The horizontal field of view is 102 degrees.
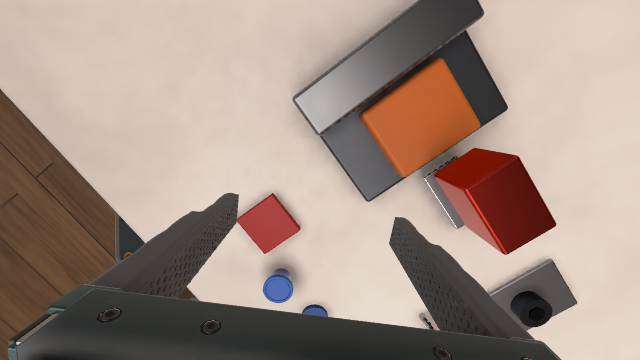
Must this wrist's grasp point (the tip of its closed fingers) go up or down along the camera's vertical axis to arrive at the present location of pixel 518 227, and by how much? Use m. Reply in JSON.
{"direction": "down", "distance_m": 0.033}

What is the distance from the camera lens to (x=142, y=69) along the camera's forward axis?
1.651ft

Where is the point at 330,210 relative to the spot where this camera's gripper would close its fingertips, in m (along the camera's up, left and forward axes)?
(-0.035, -0.026, 0.357)

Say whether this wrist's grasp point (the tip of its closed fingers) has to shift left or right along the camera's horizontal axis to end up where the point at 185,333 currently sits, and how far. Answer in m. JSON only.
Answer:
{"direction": "left", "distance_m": 0.028}

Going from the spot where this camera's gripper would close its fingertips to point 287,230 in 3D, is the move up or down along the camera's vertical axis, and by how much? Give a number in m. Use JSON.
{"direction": "down", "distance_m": 0.077}

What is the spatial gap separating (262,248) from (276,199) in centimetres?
11.7

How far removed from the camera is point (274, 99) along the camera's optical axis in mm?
513

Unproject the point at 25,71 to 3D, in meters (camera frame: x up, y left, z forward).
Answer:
(0.212, 0.574, 0.506)

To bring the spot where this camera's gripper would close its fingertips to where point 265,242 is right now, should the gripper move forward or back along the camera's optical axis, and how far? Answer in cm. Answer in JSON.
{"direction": "forward", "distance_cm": 36.0}

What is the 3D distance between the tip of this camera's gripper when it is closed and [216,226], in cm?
7.7

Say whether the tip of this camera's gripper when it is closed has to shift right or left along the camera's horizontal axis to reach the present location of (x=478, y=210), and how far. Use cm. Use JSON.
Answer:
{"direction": "right", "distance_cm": 21.4}

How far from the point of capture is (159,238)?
11.9 cm

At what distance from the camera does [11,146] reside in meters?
1.317

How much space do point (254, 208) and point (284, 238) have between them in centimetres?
9.2

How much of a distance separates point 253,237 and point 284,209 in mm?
94

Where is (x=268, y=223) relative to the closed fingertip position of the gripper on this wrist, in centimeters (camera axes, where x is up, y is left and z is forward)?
(-6.2, 10.7, 35.0)

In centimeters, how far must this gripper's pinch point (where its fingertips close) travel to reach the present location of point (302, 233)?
38.2

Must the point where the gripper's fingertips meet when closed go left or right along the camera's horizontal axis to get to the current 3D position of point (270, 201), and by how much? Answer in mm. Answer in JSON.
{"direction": "left", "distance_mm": 101}

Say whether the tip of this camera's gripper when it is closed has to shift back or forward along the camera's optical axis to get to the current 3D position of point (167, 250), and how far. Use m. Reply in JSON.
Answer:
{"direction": "back", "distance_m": 0.095}

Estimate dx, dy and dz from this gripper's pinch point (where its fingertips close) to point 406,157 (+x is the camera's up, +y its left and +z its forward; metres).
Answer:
(0.071, -0.155, 0.250)
